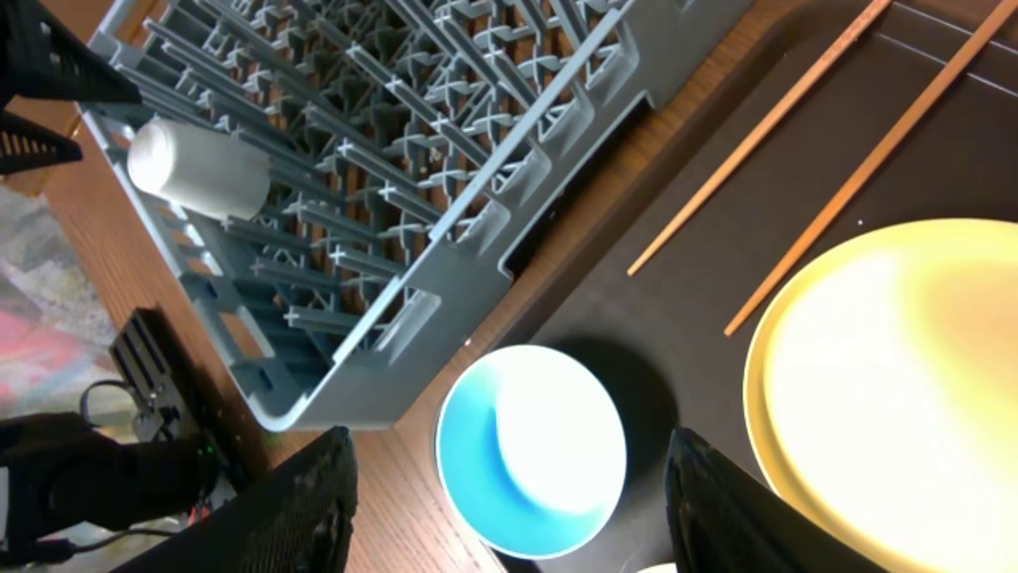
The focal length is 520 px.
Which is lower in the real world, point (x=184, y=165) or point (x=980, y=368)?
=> point (x=980, y=368)
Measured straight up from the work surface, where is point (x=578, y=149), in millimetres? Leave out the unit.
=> 44
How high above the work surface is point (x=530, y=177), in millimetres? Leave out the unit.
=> 58
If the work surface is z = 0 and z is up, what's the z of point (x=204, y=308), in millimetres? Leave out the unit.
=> 95
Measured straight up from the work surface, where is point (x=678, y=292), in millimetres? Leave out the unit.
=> 0
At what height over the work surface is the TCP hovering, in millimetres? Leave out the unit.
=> 244
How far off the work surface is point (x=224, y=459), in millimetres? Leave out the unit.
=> 19
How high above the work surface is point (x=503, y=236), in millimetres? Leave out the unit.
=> 47
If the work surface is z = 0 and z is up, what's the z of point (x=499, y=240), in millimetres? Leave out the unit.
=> 48
